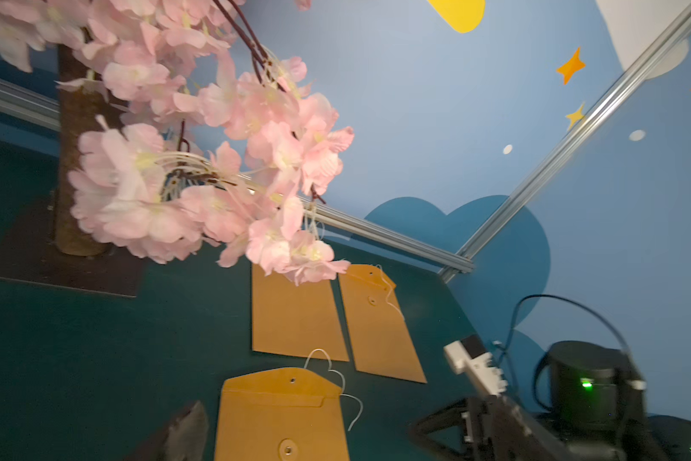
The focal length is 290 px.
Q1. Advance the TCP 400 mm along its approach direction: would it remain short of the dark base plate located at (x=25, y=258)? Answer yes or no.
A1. No

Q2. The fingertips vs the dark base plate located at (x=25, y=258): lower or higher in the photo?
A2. Lower

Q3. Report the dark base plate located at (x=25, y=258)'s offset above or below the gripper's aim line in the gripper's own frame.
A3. Down: 7.3 cm

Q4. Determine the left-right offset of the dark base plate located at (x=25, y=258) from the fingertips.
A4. Left: 36.4 cm

